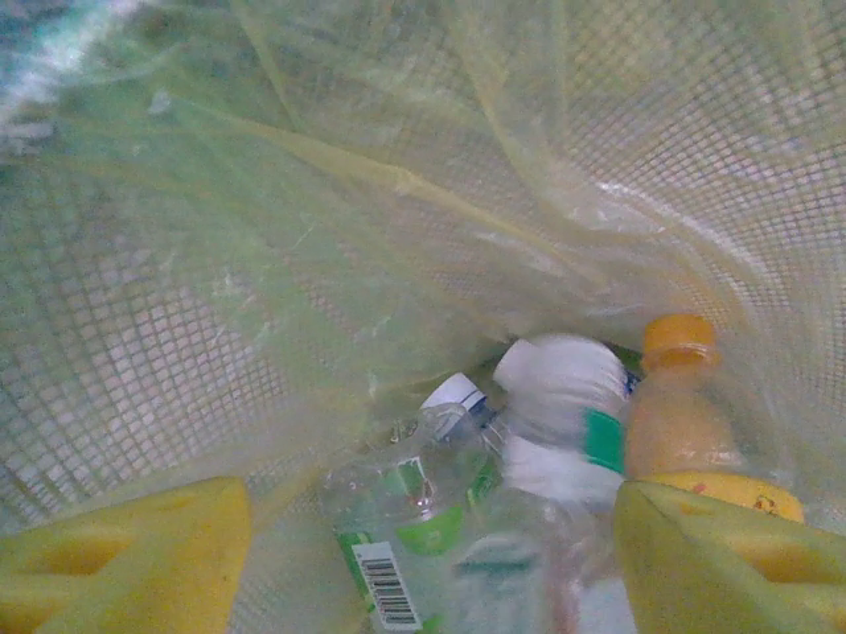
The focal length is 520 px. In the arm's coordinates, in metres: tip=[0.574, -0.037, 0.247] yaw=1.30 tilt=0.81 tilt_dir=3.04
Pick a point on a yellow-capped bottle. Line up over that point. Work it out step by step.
Yellow-capped bottle: pixel (689, 408)
Spot straight below the gripper: (478, 496)
Gap right in the picture ≈ 0.081 m
Gap up in the picture ≈ 0.032 m
Picture right, in the arm's axes = (cos(yaw), sin(yaw)) = (cos(1.30), sin(1.30)) = (0.267, 0.964)
Picture up, in the arm's axes = (-sin(yaw), cos(yaw)) = (-0.964, 0.267)
Move = gap right × picture right + gap up × picture up = 0.081 × (0.267, 0.964) + 0.032 × (-0.964, 0.267) = (-0.009, 0.087) m
New position = tip + move = (0.574, -0.037) + (-0.009, 0.087) = (0.565, 0.050) m
Distance to move = √((-0.009)² + 0.087²) = 0.087 m
Lined up to begin with (within 0.02 m)? 0.087 ≥ 0.02, so no
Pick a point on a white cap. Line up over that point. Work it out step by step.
White cap: pixel (459, 390)
Spot straight below the gripper: (478, 496)
Gap right in the picture ≈ -0.010 m
Gap up in the picture ≈ 0.044 m
Picture right, in the arm's axes = (cos(yaw), sin(yaw)) = (cos(1.30), sin(1.30)) = (0.267, 0.964)
Picture up, in the arm's axes = (-sin(yaw), cos(yaw)) = (-0.964, 0.267)
Move = gap right × picture right + gap up × picture up = -0.010 × (0.267, 0.964) + 0.044 × (-0.964, 0.267) = (-0.045, 0.002) m
New position = tip + move = (0.574, -0.037) + (-0.045, 0.002) = (0.529, -0.035) m
Distance to move = √((-0.045)² + 0.002²) = 0.045 m
Lined up to begin with (within 0.02 m)? 0.045 ≥ 0.02, so no
